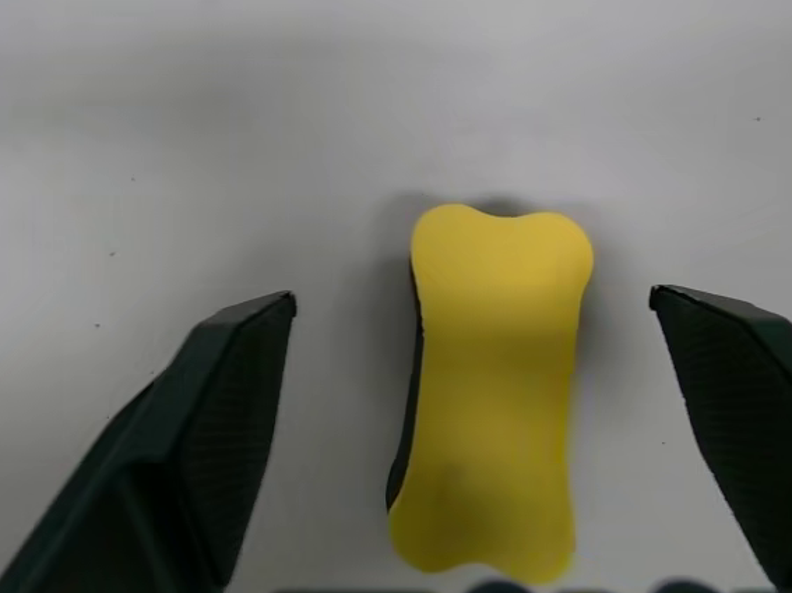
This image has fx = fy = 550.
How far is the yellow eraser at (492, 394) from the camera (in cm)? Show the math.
Real span ~ 7.2 cm
Edge pixels: (477, 562), (508, 216)
Apparent span = sqrt((508 - 477)**2 + (562 - 216)**2) = 347 px
Depth = focal length * real span / apparent span = 550 * 7.2 / 347 = 11.4 cm
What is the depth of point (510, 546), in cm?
11.0
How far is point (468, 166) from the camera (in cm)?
14.9
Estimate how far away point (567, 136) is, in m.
0.15
